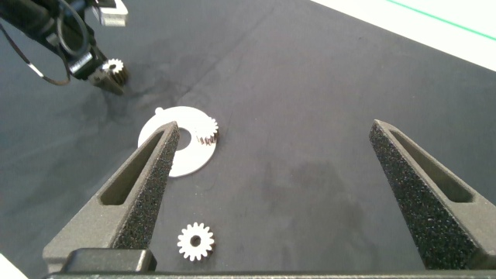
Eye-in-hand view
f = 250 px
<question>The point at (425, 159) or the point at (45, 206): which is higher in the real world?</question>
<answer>point at (425, 159)</answer>
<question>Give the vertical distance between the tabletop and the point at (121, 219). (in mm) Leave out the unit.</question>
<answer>332</answer>
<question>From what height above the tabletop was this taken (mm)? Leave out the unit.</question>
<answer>407</answer>
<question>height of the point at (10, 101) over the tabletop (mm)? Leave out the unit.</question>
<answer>0</answer>
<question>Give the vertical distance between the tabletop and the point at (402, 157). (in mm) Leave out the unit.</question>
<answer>319</answer>
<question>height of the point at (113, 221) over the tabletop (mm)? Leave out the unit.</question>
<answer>333</answer>
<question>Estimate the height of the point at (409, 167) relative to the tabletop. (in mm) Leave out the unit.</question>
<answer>321</answer>
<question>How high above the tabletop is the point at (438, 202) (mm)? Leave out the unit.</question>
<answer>331</answer>
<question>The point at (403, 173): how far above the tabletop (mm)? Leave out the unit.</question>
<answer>317</answer>
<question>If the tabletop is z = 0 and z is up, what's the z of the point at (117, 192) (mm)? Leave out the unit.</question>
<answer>323</answer>
